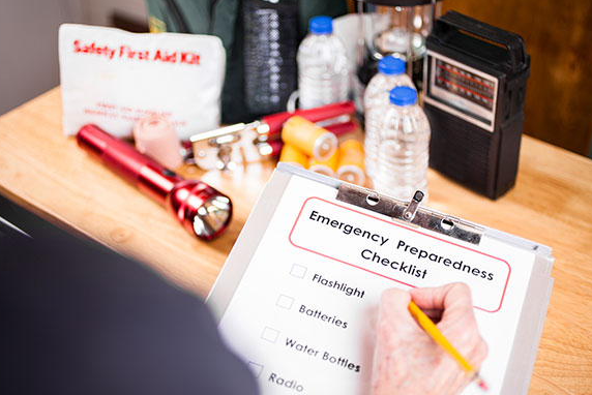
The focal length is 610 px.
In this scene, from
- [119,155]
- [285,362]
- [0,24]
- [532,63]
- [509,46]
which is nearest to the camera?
[285,362]

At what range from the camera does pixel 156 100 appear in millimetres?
1073

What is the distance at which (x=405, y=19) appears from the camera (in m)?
1.12

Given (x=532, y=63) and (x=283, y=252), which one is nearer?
(x=283, y=252)

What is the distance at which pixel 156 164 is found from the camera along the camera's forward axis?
1005mm

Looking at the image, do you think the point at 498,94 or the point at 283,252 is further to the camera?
the point at 498,94

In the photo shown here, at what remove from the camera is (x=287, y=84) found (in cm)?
116

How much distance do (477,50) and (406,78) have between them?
0.13 meters

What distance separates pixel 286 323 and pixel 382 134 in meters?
0.43

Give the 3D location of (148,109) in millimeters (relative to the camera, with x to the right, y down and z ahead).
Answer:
(-261, -157, 1079)

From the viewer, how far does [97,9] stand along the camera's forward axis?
2.53 metres

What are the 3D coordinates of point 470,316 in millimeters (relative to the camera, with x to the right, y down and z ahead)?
(174, 119, 610)

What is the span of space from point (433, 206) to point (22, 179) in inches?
27.8

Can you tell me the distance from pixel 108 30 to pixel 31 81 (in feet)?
5.02

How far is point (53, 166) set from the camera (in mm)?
1094

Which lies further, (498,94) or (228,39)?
(228,39)

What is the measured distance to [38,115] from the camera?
1.22 m

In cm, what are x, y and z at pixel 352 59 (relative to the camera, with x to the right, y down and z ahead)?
(11, -27, 120)

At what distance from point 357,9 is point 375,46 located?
0.16 m

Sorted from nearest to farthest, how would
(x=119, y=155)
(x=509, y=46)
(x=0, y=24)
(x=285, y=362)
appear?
1. (x=285, y=362)
2. (x=509, y=46)
3. (x=119, y=155)
4. (x=0, y=24)

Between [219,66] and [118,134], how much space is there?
23cm

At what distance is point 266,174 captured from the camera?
1068 mm

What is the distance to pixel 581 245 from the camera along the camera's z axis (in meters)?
0.91
